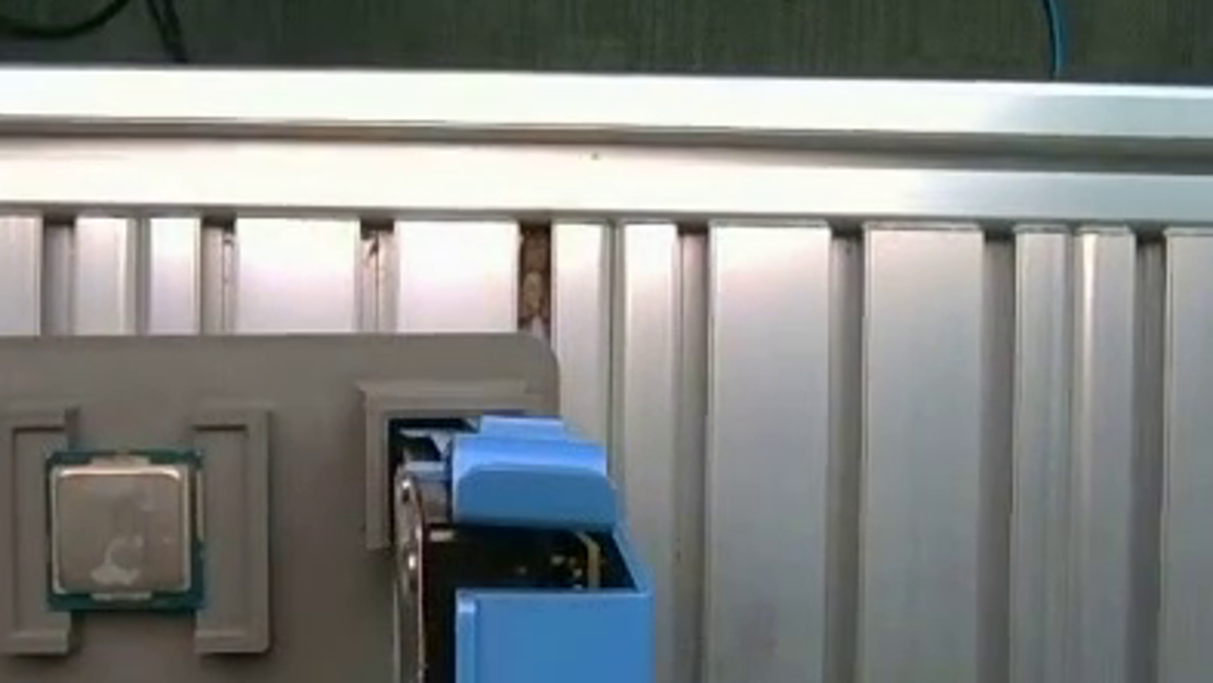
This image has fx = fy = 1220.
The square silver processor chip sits 28.4cm from the camera.
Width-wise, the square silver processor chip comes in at 3.3cm.
